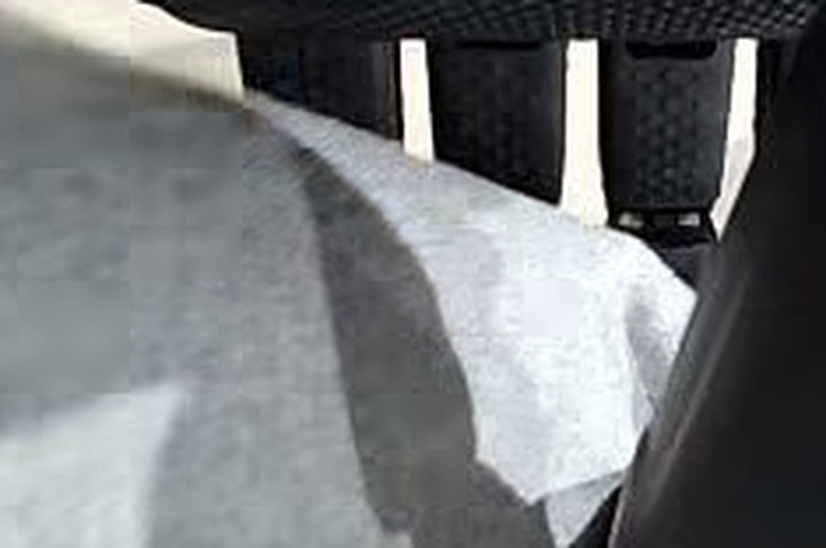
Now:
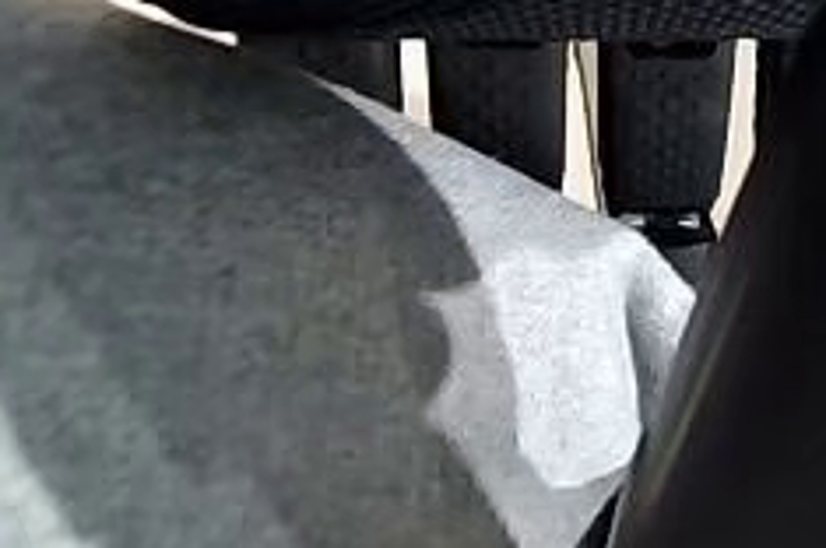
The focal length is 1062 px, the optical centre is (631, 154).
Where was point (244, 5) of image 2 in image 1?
on the gripper
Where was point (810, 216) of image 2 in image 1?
on the gripper
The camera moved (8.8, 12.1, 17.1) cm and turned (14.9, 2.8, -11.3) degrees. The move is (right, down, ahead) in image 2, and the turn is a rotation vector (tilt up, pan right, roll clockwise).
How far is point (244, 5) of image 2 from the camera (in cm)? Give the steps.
Match in image 1: it moves with the camera, so can't triangulate
Depth by eye ≈ 8.9 cm
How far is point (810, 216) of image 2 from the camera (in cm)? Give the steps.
Match in image 1: it moves with the camera, so can't triangulate
Depth by eye ≈ 7.5 cm
